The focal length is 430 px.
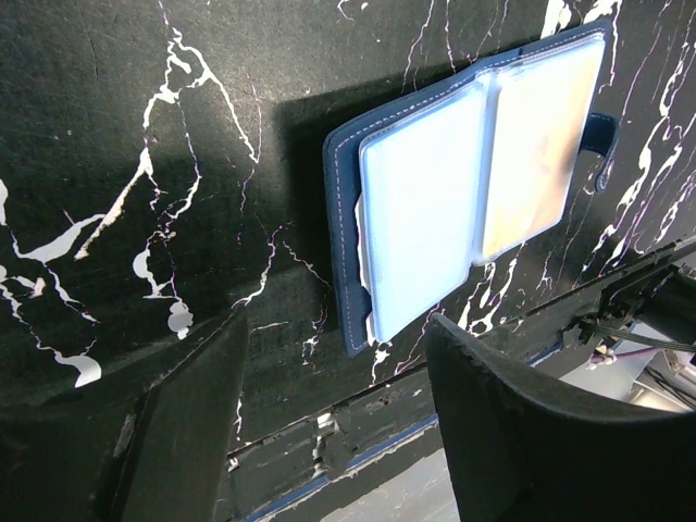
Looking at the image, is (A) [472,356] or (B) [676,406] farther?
(B) [676,406]

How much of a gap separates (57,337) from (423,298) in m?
0.14

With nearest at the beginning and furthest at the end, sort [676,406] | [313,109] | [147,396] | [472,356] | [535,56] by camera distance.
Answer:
[147,396], [472,356], [313,109], [535,56], [676,406]

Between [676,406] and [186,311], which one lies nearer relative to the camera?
[186,311]

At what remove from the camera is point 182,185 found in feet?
0.41

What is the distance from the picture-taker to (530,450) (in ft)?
0.22

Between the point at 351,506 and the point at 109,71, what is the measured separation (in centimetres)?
32.4

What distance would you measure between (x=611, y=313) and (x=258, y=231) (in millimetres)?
391

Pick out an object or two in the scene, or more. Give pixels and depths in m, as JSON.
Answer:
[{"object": "open card holder", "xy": [435, 206], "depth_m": 0.171}]

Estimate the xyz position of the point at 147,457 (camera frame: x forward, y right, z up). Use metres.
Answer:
(0.074, -0.034, -0.034)

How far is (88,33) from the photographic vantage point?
0.09m

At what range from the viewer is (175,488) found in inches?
3.40

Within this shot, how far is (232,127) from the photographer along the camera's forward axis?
123 mm

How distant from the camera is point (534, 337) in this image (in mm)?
345

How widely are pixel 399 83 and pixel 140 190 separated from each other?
0.09m

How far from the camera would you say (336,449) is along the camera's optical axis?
0.26 meters

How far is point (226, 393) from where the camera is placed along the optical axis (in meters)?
0.12

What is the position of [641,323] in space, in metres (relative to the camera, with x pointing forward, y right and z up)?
(0.467, 0.333, -0.066)
